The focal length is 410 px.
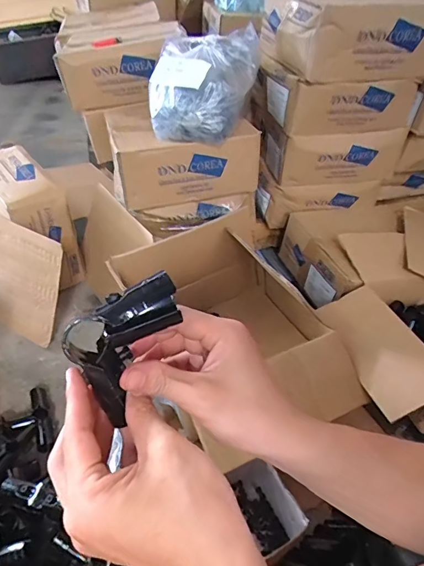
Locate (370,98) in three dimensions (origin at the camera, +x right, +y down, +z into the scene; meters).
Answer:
(0.356, -0.414, 0.908)

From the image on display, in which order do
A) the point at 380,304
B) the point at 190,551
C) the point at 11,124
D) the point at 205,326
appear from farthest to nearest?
the point at 11,124 → the point at 380,304 → the point at 205,326 → the point at 190,551

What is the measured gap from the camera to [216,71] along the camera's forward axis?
0.838 metres

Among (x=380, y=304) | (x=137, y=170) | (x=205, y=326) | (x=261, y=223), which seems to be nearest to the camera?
(x=205, y=326)

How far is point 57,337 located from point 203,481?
855mm

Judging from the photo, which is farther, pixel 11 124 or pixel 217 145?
pixel 11 124

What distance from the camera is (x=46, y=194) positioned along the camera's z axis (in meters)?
0.956

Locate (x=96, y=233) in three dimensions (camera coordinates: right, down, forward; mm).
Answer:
(-308, -132, 1080)

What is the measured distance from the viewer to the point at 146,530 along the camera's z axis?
0.206 metres

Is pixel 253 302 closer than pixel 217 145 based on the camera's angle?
No

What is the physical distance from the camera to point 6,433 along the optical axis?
2.422 ft

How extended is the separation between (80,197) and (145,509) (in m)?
1.181

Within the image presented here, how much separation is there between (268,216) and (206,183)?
0.244 m

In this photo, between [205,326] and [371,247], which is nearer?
[205,326]

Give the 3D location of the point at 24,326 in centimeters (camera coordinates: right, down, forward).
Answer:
(-45.2, 10.5, 97.4)

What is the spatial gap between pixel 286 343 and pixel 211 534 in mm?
742

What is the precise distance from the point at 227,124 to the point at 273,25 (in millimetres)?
318

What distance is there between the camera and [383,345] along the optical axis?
0.726 metres

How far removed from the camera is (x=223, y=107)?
83.5cm

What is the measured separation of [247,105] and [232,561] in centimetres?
113.0

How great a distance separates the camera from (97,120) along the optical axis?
1090mm

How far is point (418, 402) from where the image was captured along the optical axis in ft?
2.175

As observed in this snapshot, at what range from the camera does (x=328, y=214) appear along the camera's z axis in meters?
1.108
